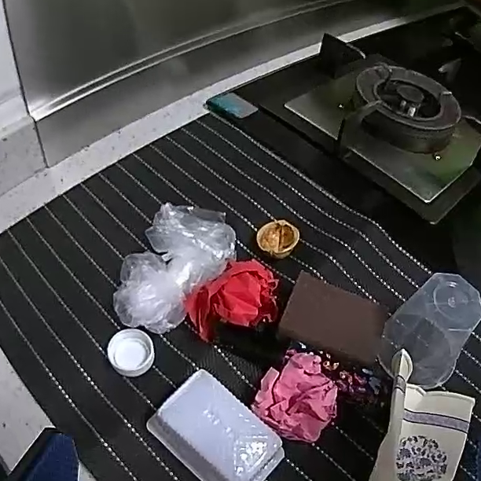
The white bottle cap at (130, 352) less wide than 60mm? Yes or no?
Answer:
Yes
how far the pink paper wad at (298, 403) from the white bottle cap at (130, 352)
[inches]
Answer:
4.8in
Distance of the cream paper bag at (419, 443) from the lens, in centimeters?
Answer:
30.8cm
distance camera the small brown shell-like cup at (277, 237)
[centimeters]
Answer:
39.2cm
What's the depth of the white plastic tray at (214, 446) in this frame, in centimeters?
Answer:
26.5cm
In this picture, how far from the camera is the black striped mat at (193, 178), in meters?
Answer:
0.429m
